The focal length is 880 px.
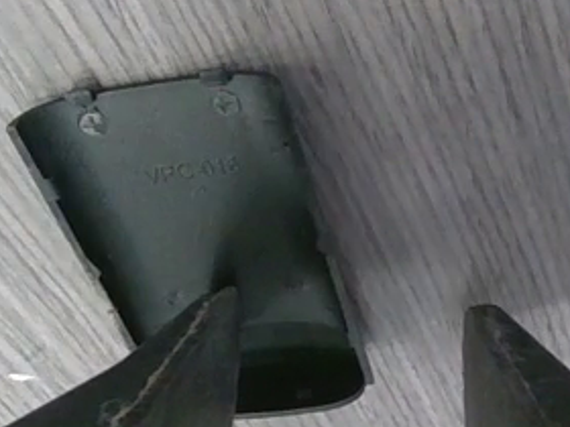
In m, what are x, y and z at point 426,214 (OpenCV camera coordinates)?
(0.022, 0.000, 0.137)

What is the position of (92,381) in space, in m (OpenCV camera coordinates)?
(-0.022, 0.019, 0.103)

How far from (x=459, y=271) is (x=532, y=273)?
1.2 centimetres

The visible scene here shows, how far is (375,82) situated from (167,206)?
3.9 centimetres

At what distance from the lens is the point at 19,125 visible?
13.1 centimetres

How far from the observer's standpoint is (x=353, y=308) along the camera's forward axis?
151 mm

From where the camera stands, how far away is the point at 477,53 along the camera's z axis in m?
0.118

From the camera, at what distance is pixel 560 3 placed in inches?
4.41

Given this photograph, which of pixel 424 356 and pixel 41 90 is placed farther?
pixel 424 356

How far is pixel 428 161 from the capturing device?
130 mm

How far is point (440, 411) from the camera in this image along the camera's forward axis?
16.8cm

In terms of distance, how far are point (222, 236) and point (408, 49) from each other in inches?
1.71

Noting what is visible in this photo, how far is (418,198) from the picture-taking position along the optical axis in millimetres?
135

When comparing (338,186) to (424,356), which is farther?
(424,356)

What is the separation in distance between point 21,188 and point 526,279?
3.24 inches

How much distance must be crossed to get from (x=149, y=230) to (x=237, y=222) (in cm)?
1.4

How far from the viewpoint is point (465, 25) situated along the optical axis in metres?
0.116

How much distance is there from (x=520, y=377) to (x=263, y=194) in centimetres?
5.1

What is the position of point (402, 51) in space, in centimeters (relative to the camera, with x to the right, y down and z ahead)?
(1.6, -2.2, 11.9)

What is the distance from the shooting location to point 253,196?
0.135m
